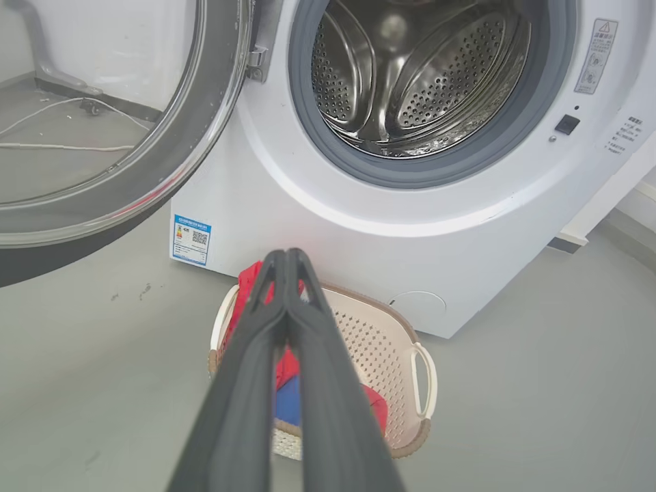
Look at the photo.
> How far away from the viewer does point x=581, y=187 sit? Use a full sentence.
Point x=581, y=187 has a depth from the camera of 48.4 centimetres.
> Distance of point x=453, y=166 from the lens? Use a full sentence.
Along the camera's viewing axis, point x=453, y=166 is 50.2 centimetres out.
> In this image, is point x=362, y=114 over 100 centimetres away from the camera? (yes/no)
no
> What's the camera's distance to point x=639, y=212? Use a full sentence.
Point x=639, y=212 is at a depth of 158.3 centimetres.
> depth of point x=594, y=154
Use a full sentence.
In this image, the depth of point x=594, y=154 is roughly 45.2 centimetres.
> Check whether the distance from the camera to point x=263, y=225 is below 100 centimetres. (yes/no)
yes
